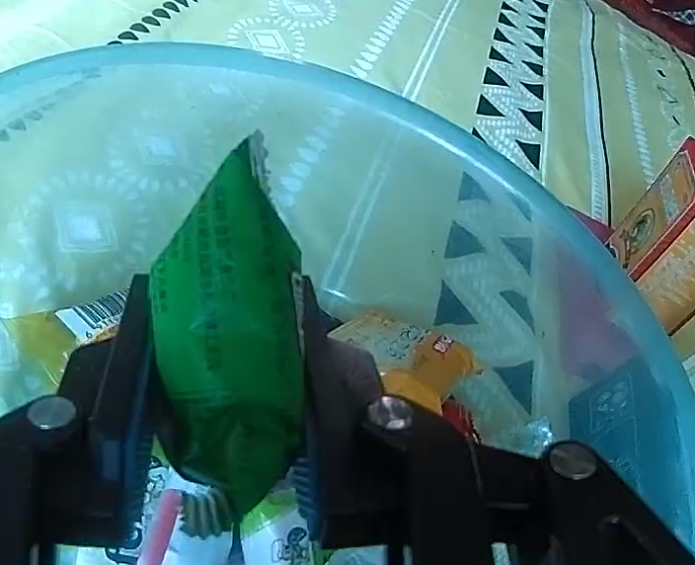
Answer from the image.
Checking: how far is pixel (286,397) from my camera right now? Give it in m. 0.083 m
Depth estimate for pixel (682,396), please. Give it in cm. 25.6 cm
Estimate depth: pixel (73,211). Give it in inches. 12.4 in
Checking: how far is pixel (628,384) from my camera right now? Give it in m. 0.292 m
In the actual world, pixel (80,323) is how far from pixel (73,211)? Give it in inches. 4.1 in
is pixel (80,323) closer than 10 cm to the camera nope
